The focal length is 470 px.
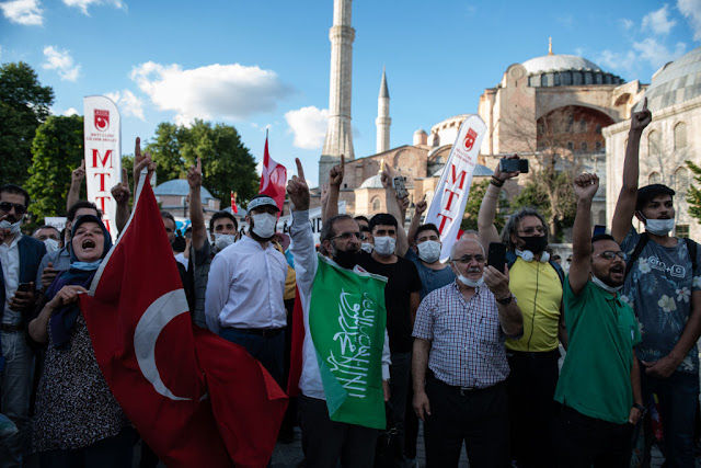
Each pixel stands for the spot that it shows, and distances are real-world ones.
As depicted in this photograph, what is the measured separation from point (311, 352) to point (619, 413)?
190 centimetres

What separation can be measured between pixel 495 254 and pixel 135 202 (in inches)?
87.2

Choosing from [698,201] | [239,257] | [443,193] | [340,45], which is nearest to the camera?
[239,257]

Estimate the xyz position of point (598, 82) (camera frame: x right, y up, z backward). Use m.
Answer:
(30.64, 18.67, -58.53)

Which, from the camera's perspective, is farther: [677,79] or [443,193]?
[677,79]

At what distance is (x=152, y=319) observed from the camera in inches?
109

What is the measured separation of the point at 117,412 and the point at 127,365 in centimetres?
28

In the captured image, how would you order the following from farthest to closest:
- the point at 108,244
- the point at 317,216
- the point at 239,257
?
the point at 317,216, the point at 239,257, the point at 108,244

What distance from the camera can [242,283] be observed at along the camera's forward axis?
12.6ft

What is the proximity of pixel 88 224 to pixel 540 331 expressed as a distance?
3.19m

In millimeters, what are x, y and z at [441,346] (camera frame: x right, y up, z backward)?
(607, -749, -3145)

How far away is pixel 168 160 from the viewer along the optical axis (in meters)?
46.7

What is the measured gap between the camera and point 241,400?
306 centimetres

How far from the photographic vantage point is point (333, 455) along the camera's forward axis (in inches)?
114

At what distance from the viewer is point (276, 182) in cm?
686

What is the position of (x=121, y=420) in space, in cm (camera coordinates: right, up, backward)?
(-131, -106, -270)

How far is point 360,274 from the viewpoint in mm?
3217

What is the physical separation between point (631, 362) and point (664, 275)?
84cm

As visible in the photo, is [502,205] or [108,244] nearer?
[108,244]

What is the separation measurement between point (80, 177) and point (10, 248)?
2.21 meters

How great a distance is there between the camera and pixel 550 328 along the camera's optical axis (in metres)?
3.51

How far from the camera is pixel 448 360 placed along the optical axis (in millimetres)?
3092

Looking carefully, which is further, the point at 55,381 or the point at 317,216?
the point at 317,216
